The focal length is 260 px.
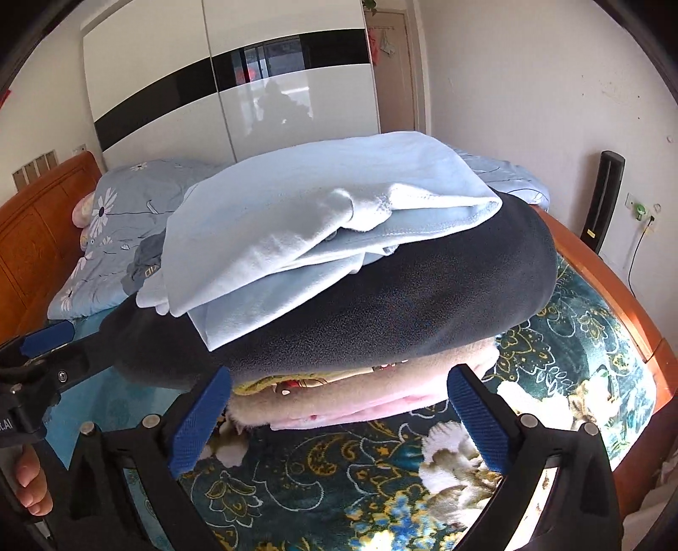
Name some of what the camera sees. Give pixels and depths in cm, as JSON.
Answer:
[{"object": "pink fuzzy garment", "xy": [360, 403], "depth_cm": 26.3}]

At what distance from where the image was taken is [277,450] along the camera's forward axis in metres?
0.278

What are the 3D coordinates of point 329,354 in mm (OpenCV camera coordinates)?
(-5, 37, 152)

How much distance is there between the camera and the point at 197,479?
0.813 ft

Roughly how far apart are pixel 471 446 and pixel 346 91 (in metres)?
1.902

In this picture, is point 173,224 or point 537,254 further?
point 173,224

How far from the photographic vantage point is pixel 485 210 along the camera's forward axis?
13.6 centimetres

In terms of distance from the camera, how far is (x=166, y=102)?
3.696ft

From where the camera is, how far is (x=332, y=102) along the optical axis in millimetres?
1413

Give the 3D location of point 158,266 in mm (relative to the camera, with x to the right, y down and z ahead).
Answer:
(-475, -67, 569)

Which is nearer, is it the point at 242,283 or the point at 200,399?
the point at 200,399

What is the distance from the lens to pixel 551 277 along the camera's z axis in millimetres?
158

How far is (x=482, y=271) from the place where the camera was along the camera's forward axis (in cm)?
15.3

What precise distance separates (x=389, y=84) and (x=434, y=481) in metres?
3.632

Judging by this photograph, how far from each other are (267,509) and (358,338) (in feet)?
0.861

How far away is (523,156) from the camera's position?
1.455 meters

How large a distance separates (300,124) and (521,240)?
1.757 metres

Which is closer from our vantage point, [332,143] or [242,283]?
[242,283]
